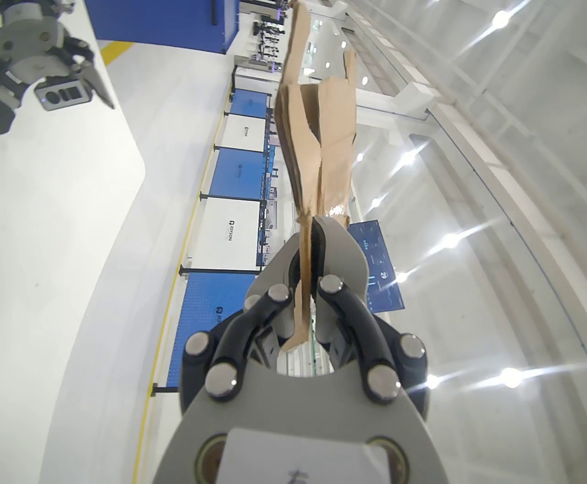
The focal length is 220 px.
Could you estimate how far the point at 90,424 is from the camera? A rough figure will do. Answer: It's about 1.42 m away.
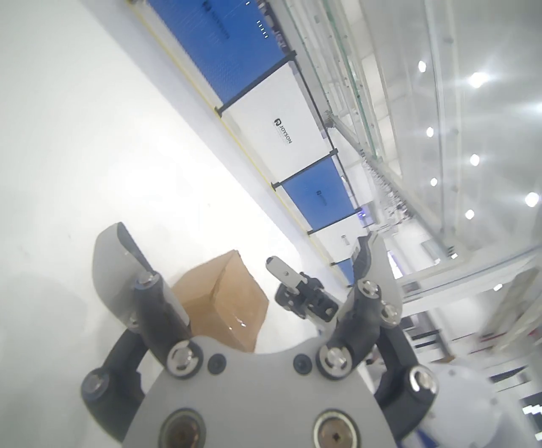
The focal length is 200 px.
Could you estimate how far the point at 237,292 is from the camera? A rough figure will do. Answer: It's about 0.19 m away.
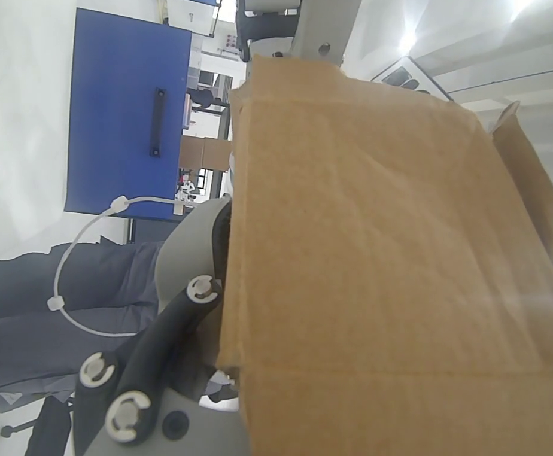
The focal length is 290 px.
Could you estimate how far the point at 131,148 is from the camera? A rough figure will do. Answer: It's about 0.56 m away.
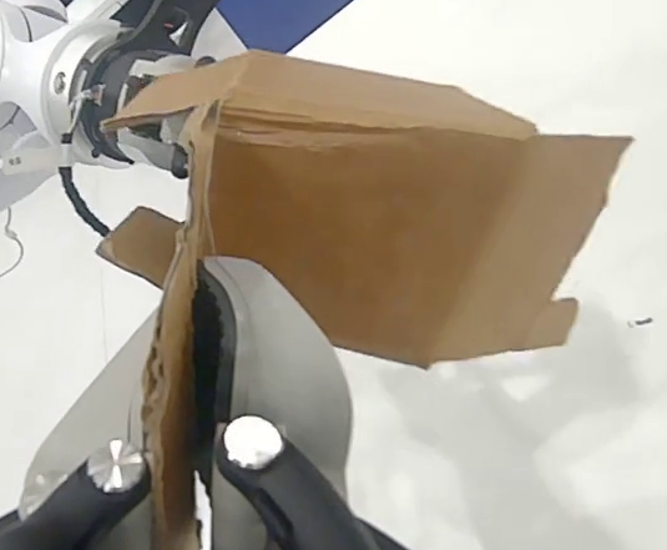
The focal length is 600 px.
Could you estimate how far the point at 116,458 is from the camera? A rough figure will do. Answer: It's about 0.08 m away.
